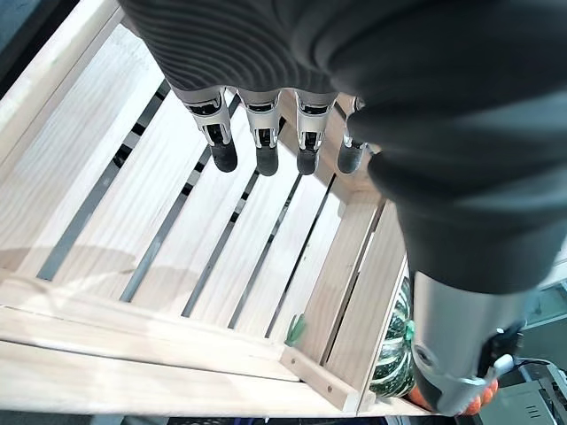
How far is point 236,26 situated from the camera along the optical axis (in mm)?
66

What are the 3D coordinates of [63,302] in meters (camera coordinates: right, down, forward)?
(-0.218, 0.071, 0.266)

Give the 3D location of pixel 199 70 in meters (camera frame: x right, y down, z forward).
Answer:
(-0.027, -0.048, 0.085)

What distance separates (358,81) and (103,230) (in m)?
0.326

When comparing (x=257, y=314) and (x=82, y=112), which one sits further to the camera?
(x=257, y=314)

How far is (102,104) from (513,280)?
1.184 ft

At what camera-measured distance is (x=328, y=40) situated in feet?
0.189

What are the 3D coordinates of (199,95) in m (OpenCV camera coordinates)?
(-0.033, -0.049, 0.101)

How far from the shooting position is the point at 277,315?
1.542ft

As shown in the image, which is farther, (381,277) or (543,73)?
(381,277)

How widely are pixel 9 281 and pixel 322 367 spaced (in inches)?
14.88

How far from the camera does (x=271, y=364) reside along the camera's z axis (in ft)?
1.364

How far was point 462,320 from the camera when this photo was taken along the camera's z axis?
0.287 ft

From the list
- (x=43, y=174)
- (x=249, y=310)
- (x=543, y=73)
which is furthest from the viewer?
(x=249, y=310)

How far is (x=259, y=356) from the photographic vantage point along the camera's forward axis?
1.381 ft

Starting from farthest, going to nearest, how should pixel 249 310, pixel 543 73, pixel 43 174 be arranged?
1. pixel 249 310
2. pixel 43 174
3. pixel 543 73

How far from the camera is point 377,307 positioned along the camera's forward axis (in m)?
0.429

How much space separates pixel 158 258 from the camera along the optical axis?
341 millimetres

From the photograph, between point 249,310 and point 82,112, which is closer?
point 82,112

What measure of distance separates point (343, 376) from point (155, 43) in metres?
0.444

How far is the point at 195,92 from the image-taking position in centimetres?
9.8

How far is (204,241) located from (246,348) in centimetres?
17.3

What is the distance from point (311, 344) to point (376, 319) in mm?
119
